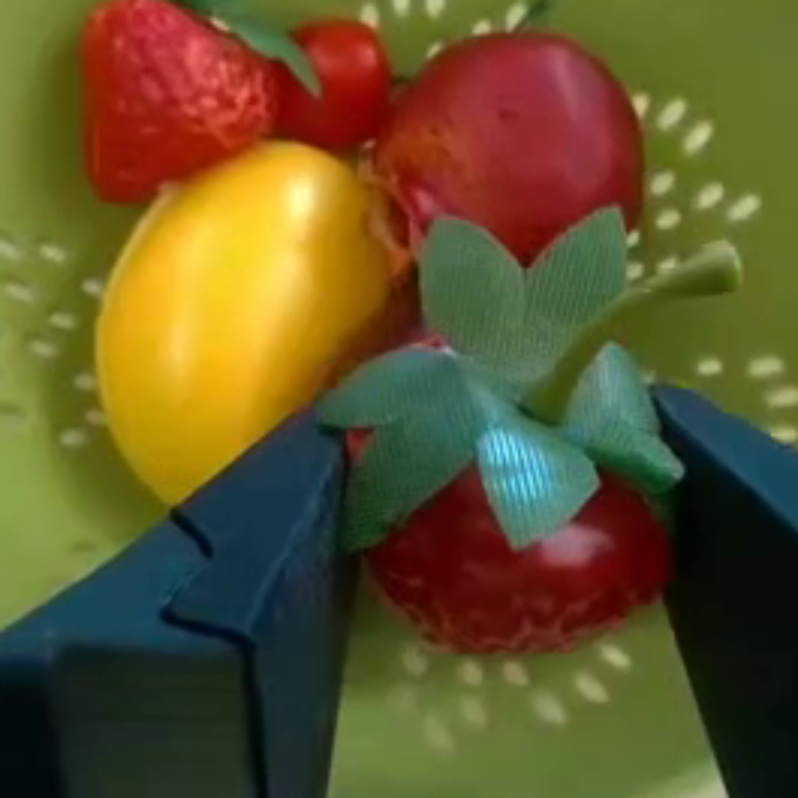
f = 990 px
### In standard image coordinates, where y grows downward, which of the red strawberry at pixel (182, 88) or the yellow fruit at pixel (248, 275) has the larger y value?
the yellow fruit

### Which has less clearance from the photo's bottom edge, the yellow fruit at pixel (248, 275) or the red strawberry at pixel (182, 88)?
the yellow fruit

